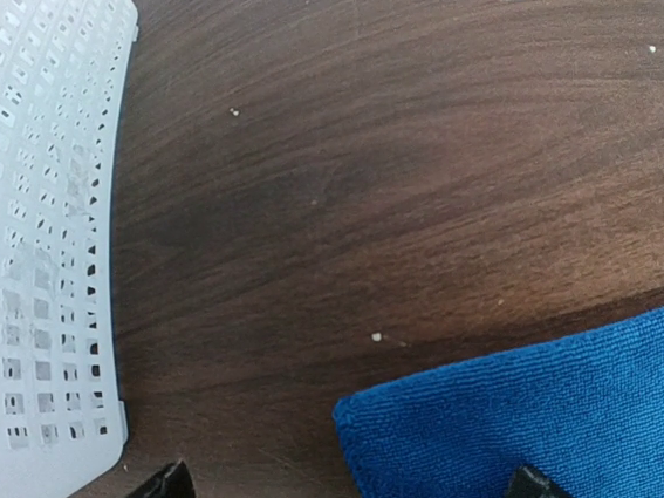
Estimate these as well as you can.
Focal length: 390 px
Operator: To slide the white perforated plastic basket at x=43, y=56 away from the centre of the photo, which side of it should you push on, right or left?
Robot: Right.
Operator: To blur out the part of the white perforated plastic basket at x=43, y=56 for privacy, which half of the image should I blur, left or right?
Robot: Left.
